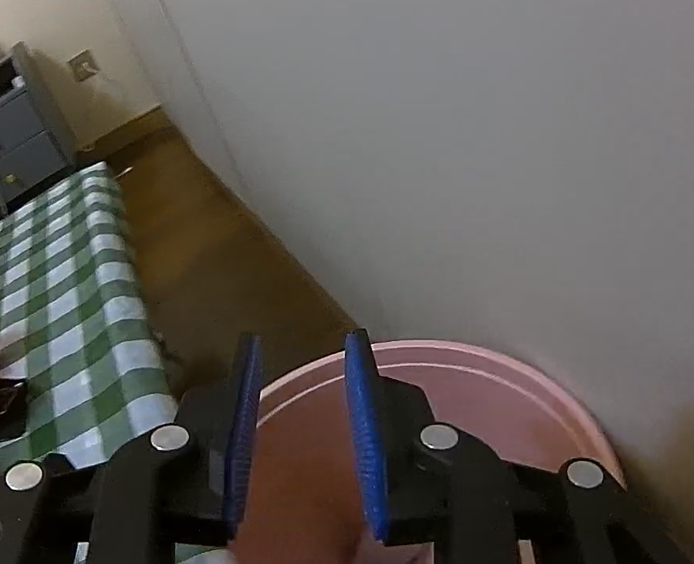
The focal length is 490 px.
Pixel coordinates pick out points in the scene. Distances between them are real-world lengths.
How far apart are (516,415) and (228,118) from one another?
0.544 metres

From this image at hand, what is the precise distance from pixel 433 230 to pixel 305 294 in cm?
50.8

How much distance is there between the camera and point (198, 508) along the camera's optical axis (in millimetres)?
67

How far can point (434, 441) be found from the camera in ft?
0.261

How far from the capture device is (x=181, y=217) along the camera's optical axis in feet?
3.543

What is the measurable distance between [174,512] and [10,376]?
356mm

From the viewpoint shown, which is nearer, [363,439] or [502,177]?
[363,439]

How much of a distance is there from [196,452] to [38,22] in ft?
5.396

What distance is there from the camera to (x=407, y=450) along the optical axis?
8.2 cm

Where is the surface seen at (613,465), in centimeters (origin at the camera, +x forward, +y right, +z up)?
(20.8, 13.7, -9.6)

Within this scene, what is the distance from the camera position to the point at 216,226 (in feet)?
3.313

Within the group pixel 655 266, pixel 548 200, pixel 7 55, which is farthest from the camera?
pixel 7 55

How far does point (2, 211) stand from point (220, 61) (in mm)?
977

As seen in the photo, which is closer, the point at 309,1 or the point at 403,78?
the point at 403,78

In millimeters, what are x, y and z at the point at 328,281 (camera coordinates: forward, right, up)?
(650, -24, 1)

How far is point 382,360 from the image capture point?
313 millimetres

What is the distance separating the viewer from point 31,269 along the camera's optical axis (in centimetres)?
43.6

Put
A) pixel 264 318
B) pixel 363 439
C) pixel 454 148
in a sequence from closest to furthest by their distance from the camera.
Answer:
pixel 363 439
pixel 454 148
pixel 264 318

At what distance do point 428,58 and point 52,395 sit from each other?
0.326m

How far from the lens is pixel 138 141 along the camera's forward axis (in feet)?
4.925

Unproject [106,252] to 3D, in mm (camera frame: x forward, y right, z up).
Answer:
(411, -223, 24)

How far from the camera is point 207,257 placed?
0.943 meters

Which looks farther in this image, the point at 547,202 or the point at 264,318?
the point at 264,318
